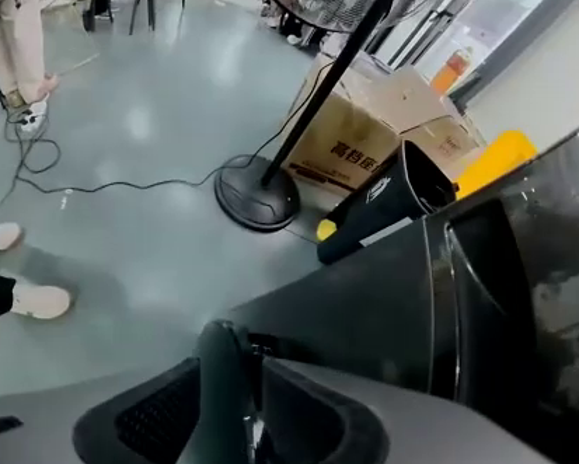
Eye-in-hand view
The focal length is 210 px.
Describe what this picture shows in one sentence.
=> A tilted view from above a dark gripper shows a shiny grey-green floor with a round black stand base, a trailing cable, cardboard packaging, a black bin and people's feet in light shoes.
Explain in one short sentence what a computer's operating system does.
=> It manages the computer's hardware and lets programs run on it.
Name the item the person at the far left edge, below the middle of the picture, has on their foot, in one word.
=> Shoe
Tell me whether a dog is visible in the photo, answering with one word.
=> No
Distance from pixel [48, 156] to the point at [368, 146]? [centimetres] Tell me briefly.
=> Approximately 143.3 centimeters.
